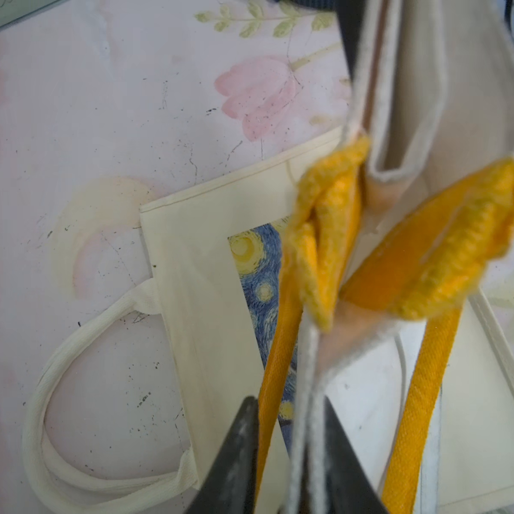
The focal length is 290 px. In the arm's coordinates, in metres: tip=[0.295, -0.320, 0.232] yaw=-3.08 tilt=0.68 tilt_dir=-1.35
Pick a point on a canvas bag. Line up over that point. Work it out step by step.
Canvas bag: at (258, 189)
Going straight down, the gripper lands at: (313, 342)
Offset right in the picture: about -0.058 m
Offset up in the picture: about 0.160 m
Picture right, in the arm's axes = (cos(yaw), sin(yaw)) = (cos(-3.08), sin(-3.08)) = (-0.998, -0.062)
Picture up, in the arm's axes = (-sin(yaw), cos(yaw)) = (0.062, -0.998)
Move = offset right * picture right + offset up * picture up = -0.058 * (-0.998, -0.062) + 0.160 * (0.062, -0.998) = (0.068, -0.156) m
Target = tip + move = (0.295, -0.320) + (0.068, -0.156) = (0.363, -0.476) m
Length of the move = sqrt(0.068^2 + (-0.156)^2) = 0.170 m
Lined up to begin with (within 0.02 m)? 0.170 >= 0.02, so no
